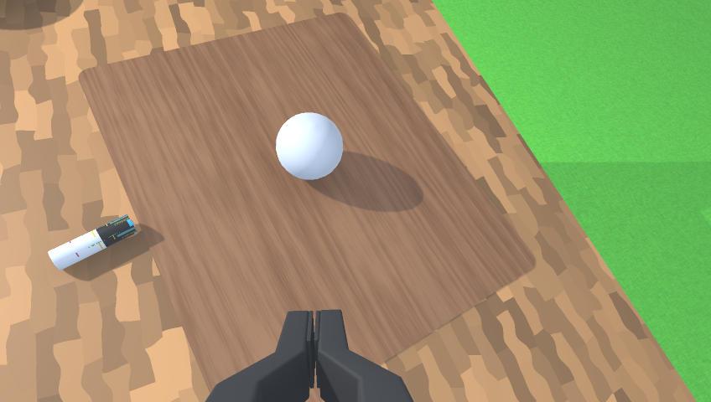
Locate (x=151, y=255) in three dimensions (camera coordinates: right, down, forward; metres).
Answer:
(-0.181, 0.048, 0.389)

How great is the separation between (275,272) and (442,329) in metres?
0.16

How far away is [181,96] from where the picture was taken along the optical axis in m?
0.48

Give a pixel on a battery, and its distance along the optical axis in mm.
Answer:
(92,242), 368 mm

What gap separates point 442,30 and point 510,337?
1.408 ft

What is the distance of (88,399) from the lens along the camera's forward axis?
32.8 centimetres

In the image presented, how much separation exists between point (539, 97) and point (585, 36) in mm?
605

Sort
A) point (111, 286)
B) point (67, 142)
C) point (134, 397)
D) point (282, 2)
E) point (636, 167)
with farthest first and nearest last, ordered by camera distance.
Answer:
point (636, 167)
point (282, 2)
point (67, 142)
point (111, 286)
point (134, 397)

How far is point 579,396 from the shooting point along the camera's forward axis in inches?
15.89

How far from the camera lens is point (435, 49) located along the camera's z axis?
0.60 meters

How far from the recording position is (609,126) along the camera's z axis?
191.8 cm

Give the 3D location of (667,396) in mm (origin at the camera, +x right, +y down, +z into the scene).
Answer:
(300, 188, 421)

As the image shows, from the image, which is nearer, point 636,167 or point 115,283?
point 115,283

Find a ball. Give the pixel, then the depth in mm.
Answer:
(309,146), 406 mm

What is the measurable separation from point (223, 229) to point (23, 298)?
0.534ft

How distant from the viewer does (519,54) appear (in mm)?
2044

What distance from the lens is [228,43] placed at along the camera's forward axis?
0.53m

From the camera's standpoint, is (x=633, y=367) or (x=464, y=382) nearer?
(x=464, y=382)

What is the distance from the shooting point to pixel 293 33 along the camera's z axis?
1.842ft
